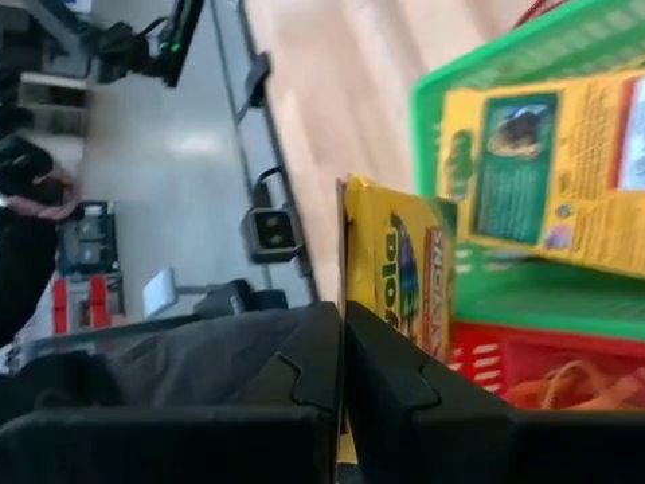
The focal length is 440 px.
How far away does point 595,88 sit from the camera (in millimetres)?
159

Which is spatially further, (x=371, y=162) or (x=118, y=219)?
(x=118, y=219)

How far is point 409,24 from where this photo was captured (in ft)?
0.96

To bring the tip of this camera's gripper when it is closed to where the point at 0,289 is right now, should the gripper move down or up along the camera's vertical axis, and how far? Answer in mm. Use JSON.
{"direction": "down", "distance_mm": 50}

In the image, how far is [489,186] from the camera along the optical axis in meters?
0.19

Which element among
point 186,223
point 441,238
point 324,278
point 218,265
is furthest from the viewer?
point 186,223

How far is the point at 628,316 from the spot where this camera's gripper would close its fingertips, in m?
0.10

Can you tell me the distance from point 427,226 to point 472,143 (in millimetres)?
58

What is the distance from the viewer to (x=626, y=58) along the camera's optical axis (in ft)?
0.55

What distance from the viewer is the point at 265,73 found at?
18.21 inches

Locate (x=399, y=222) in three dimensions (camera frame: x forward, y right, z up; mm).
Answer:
(137, 24, 6)

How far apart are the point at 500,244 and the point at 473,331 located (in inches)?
1.56

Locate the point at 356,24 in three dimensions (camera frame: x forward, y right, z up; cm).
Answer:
(33.8, 2.6, 16.8)

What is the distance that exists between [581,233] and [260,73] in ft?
1.28

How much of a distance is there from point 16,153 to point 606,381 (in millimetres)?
643

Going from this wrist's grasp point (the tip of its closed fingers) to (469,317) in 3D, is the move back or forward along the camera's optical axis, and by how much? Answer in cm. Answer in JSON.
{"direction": "forward", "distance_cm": 7.8}

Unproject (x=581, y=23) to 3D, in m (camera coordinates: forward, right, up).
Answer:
(0.155, 0.089, 0.076)

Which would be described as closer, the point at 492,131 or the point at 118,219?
the point at 492,131

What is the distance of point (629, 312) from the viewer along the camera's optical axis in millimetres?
149

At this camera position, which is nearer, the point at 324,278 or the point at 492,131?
the point at 492,131

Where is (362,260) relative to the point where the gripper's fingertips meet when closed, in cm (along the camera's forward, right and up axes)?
(0.4, 0.7, 1.4)

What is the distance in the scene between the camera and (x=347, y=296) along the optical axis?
4.26 inches

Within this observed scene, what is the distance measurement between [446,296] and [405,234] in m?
0.05

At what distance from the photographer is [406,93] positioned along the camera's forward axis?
29.5 cm

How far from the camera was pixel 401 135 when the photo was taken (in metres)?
0.30

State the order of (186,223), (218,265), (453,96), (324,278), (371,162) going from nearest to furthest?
1. (453,96)
2. (371,162)
3. (324,278)
4. (218,265)
5. (186,223)

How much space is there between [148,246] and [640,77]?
14.190 feet
